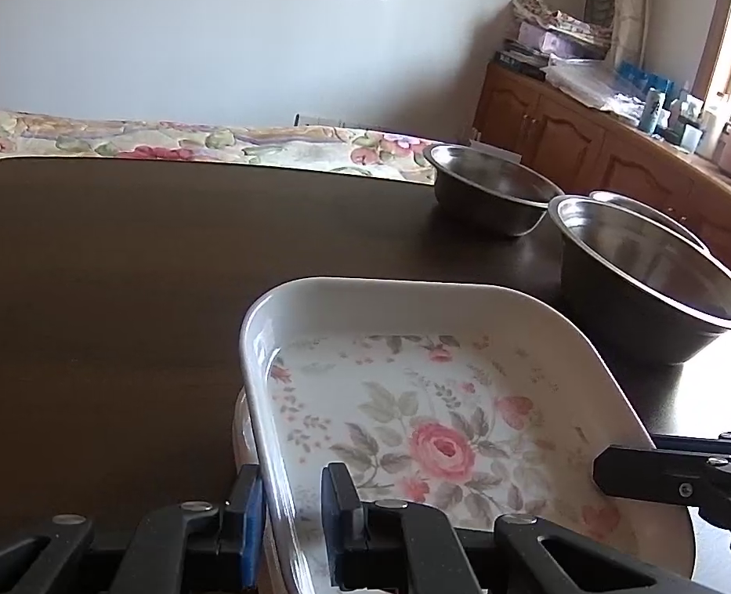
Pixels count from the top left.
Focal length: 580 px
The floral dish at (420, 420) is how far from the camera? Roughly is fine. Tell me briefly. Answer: The floral dish at (420, 420) appears at a camera distance of 20 centimeters.
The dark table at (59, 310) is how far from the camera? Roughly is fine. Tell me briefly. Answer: The dark table at (59, 310) appears at a camera distance of 26 centimeters.
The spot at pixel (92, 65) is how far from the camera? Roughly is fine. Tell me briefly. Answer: The spot at pixel (92, 65) appears at a camera distance of 175 centimeters.
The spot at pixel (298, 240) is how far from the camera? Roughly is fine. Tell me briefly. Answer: The spot at pixel (298, 240) appears at a camera distance of 37 centimeters.
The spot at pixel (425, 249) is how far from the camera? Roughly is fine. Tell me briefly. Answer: The spot at pixel (425, 249) appears at a camera distance of 41 centimeters.
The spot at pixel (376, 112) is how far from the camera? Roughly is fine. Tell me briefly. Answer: The spot at pixel (376, 112) appears at a camera distance of 219 centimeters.
